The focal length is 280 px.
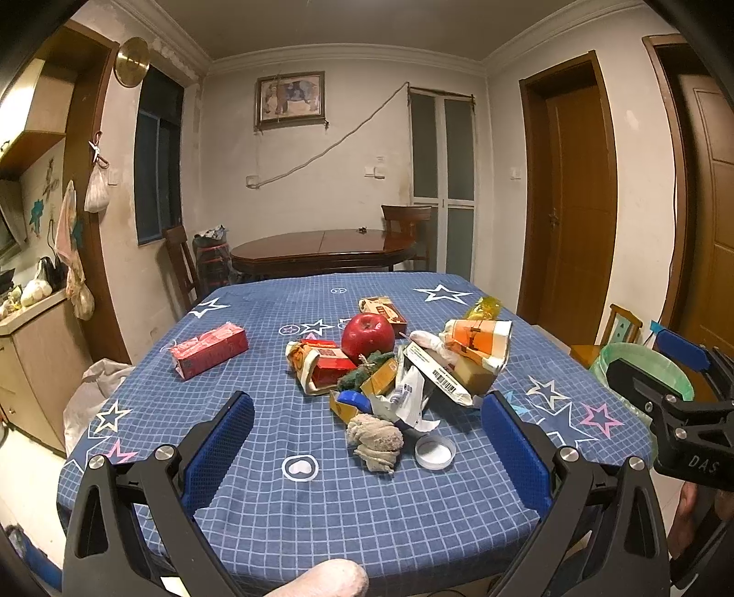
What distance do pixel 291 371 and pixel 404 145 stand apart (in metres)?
2.306

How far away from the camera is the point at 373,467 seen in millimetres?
226

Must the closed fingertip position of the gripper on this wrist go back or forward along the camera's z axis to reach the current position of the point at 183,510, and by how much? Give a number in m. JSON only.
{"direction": "back", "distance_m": 0.088}

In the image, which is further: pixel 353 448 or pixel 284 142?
pixel 284 142

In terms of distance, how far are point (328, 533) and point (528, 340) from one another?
44.4 cm

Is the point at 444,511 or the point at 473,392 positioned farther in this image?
the point at 473,392

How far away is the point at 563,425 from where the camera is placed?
0.254 m

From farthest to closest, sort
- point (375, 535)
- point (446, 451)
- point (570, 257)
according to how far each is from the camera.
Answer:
point (570, 257)
point (446, 451)
point (375, 535)

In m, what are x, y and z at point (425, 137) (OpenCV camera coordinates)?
(0.520, -1.556, 2.099)

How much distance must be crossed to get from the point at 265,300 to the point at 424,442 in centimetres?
52.4

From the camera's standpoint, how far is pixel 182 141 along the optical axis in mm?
1713

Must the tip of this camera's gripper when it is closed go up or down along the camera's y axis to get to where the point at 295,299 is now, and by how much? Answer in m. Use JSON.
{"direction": "up", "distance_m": 0.068}

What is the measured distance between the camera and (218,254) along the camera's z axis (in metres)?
1.993

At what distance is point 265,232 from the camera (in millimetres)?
2224

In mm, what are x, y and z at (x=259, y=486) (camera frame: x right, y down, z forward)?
(-97, 156, 206)

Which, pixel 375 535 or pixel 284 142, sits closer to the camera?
pixel 375 535

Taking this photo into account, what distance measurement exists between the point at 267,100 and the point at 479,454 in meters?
2.646

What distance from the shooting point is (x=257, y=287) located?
753 mm

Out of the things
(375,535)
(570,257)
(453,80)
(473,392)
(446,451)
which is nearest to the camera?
(375,535)

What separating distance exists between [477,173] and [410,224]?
882 mm

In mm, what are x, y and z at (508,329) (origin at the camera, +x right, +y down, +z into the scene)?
(163, 19, 295)

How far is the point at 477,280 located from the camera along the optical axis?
2.582 m

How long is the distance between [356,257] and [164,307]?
1.391 metres

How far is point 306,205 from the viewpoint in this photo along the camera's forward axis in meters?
2.186

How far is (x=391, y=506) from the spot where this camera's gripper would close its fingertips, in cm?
14.2

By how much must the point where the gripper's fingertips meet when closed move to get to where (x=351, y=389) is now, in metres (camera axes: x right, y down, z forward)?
(-0.017, 0.050, 0.173)

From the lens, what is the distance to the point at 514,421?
8.3 centimetres
